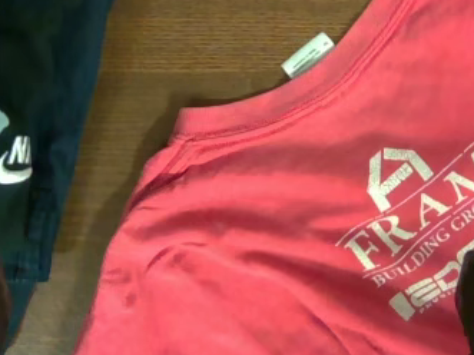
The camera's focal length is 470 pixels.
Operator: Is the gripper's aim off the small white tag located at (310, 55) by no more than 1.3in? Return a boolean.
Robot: false
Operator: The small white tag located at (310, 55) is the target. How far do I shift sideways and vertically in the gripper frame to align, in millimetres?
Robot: 46mm to the right; 21mm down
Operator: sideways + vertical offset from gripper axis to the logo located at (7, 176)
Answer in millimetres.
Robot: 115mm to the left; 60mm down
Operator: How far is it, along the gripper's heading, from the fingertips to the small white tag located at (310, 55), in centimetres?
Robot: 20.0cm
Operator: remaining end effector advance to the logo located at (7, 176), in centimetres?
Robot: 12.6cm
